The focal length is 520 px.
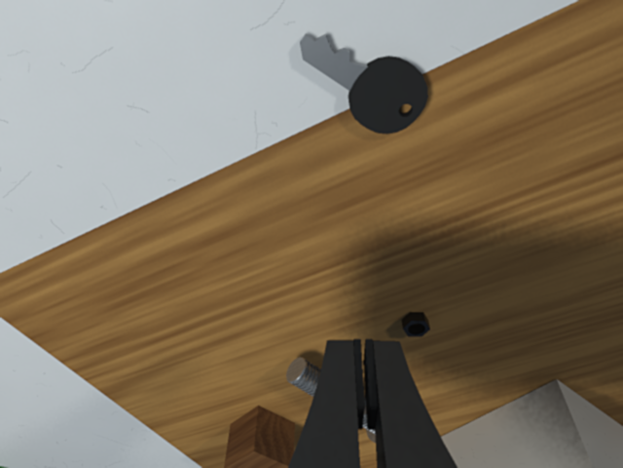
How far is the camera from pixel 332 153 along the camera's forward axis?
162 mm

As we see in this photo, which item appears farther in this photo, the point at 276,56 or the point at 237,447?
the point at 237,447

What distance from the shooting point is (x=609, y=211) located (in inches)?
6.88

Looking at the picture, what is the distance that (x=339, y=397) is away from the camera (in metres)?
0.117

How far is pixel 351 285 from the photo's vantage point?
19.9 cm

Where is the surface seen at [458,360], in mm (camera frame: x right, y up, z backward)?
(64, -55, -227)

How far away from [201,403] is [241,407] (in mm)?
19

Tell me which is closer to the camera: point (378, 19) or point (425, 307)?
point (378, 19)

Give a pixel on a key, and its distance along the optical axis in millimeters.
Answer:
[371, 85], 144 millimeters

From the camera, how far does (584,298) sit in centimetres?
20.2

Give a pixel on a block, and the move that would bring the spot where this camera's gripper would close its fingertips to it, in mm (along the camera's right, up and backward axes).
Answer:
[260, 441], offset (-37, -66, -104)

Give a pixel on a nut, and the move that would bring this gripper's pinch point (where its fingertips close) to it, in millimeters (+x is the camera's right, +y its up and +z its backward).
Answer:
(416, 329), offset (29, -8, -75)

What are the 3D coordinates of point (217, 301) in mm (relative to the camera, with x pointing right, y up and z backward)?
(-37, -27, -206)

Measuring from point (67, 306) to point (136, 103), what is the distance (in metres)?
0.100

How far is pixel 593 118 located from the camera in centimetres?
15.3

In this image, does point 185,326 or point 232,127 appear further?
point 185,326

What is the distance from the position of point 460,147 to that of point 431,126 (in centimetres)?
1.2

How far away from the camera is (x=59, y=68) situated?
14.6cm

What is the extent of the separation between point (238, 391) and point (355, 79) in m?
0.162

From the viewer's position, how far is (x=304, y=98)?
0.151 meters
